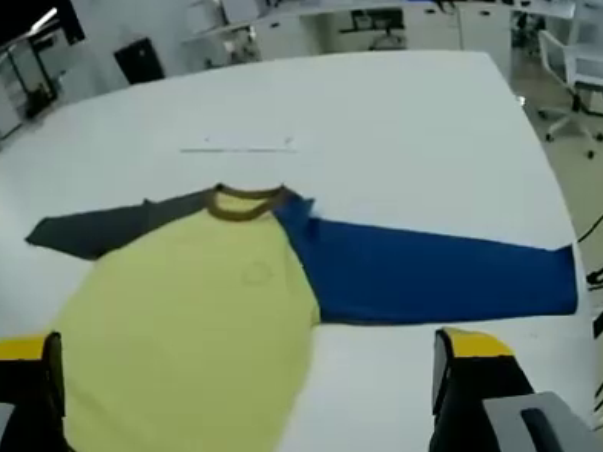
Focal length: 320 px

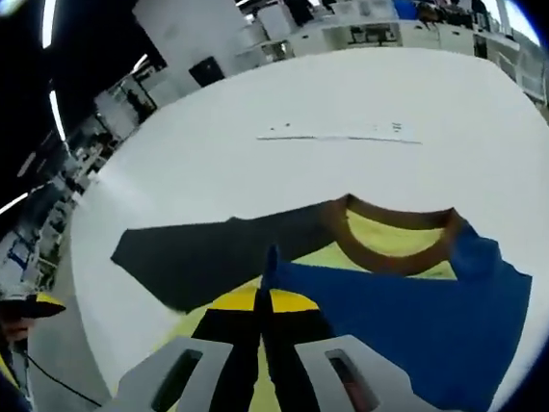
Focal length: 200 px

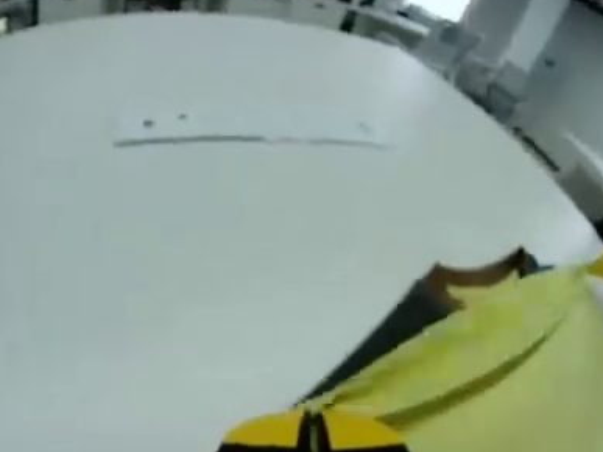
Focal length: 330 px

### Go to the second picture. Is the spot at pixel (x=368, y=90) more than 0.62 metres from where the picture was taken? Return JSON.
{"result": false}

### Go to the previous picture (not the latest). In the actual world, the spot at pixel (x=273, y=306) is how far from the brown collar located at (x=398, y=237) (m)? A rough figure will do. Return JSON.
{"result_m": 0.14}

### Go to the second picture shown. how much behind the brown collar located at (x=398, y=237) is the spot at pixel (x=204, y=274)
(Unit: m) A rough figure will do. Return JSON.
{"result_m": 0.06}

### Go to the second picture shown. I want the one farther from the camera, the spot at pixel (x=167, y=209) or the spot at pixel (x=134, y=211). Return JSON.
{"result": "spot at pixel (x=134, y=211)"}

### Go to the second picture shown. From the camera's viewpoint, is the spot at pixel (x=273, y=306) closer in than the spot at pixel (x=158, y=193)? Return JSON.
{"result": true}

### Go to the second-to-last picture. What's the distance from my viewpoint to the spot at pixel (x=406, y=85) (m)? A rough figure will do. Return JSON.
{"result_m": 0.31}

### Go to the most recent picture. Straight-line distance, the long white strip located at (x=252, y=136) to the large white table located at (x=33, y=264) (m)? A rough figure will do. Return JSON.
{"result_m": 0.20}

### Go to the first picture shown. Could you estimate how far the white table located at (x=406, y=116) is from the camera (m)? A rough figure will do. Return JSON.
{"result_m": 0.59}

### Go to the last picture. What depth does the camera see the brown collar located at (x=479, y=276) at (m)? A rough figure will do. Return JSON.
{"result_m": 0.23}

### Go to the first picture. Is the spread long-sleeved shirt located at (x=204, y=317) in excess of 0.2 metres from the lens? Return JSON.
{"result": true}

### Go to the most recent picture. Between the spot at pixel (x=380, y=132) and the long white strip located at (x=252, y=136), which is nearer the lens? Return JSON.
{"result": "long white strip located at (x=252, y=136)"}

